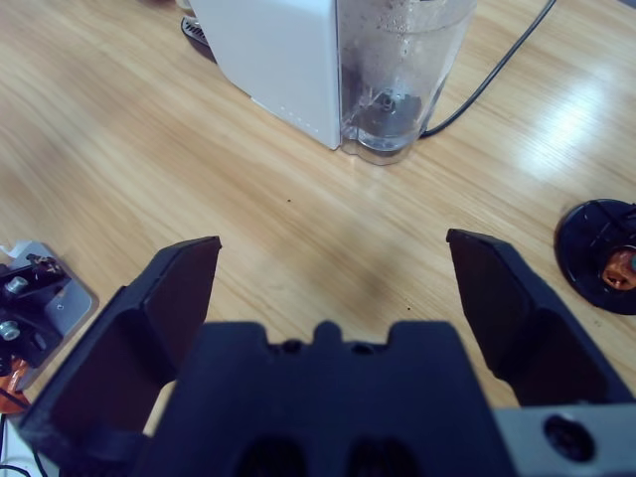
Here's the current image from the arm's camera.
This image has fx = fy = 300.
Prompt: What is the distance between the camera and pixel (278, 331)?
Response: Along the camera's viewing axis, pixel (278, 331) is 270 millimeters out.

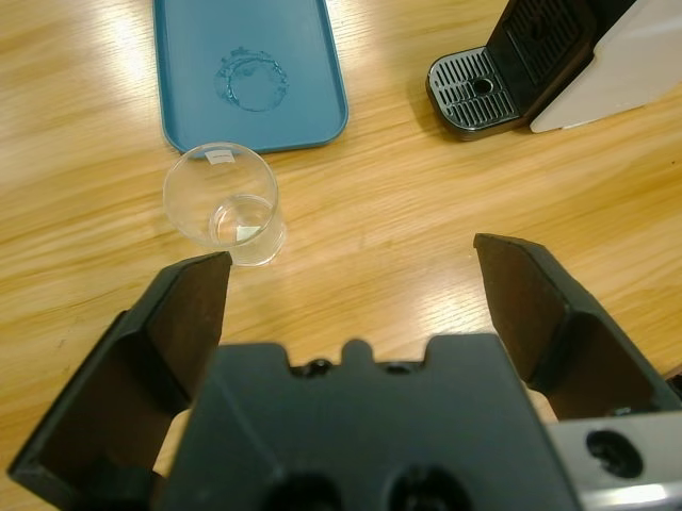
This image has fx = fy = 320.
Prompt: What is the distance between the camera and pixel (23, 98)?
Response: Along the camera's viewing axis, pixel (23, 98) is 285 millimeters out.

